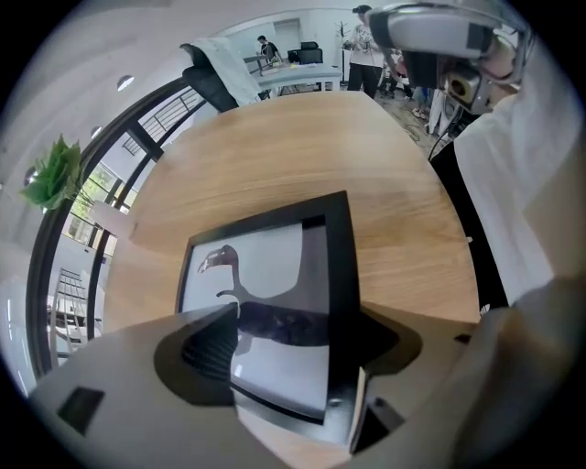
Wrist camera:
What's the camera's distance to the point at (191,188) (millimetres)?
approx. 228 mm

What distance separates the point at (214,156) from the camera (millimetres)?
approx. 261 mm

From where this photo was taken, how far away is the point at (255,166) (millimetres)?
approx. 215 mm

Depth of the point at (404,286) from the viewer (millimetres)?
approx. 114 mm

Compare the depth of the point at (383,218) and the point at (313,155); which is closer to the camera?
the point at (383,218)

how far between the point at (404,286) and the point at (225,195)
Measure in millimetres.
approx. 261 mm

